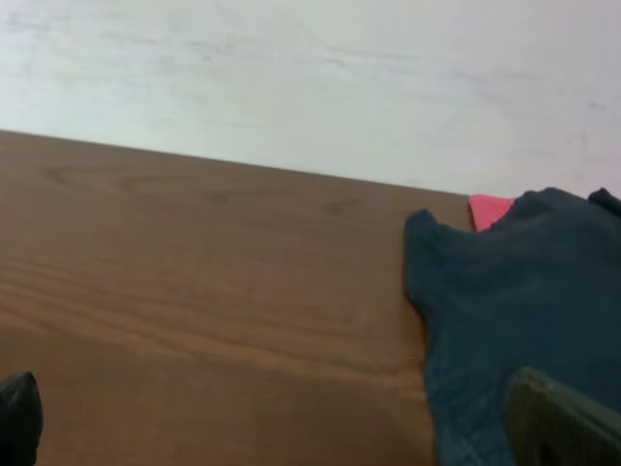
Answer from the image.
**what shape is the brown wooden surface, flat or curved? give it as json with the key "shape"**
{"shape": "flat"}

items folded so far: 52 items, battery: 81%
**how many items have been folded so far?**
52 items have been folded so far.

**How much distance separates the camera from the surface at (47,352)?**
29.7 centimetres

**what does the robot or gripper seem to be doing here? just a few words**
probably handling some cloth

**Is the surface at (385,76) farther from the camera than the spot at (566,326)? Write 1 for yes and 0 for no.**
1

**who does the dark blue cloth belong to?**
i can't tell who owns it from the photo.

